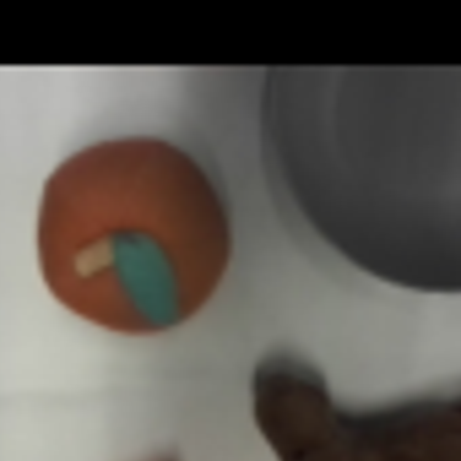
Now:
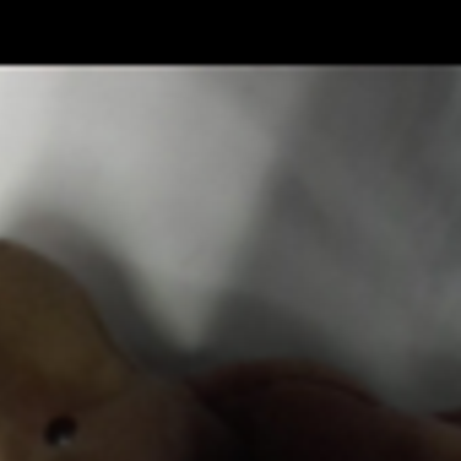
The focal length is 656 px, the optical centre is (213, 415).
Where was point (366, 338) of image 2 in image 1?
[450, 375]
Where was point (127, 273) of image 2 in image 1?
[336, 379]
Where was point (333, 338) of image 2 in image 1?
[435, 380]
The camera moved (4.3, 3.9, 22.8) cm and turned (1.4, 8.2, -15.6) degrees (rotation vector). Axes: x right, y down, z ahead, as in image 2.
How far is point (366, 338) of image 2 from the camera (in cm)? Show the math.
In image 1: (450, 375)
Lens distortion: small
With the camera's turn undone = (450, 375) rotated by (-1.4, -8.2, 15.6) degrees = (349, 442)
Disparity in y = 442 - 338 = 104 px
Pixels from centre = 442 - 415 = 27 px
Depth = (focal length * move down - pixels from centre * move ahead) / disparity = (656 * 3.9 - 27 * 22.8) / 104 = (2558.4 - 615.6) / 104 = 1942.8 / 104 = 18.7 cm
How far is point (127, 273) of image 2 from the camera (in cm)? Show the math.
In image 1: (336, 379)
Lens distortion: small
With the camera's turn undone = (336, 379) rotated by (-1.4, -8.2, 15.6) degrees = (245, 417)
Disparity in y = 417 - 273 = 144 px
Pixels from centre = 417 - 415 = 2 px
Depth = (focal length * move down - pixels from centre * move ahead) / disparity = (656 * 3.9 - 2 * 22.8) / 144 = (2558.4 - 45.6) / 144 = 2512.8 / 144 = 17.5 cm
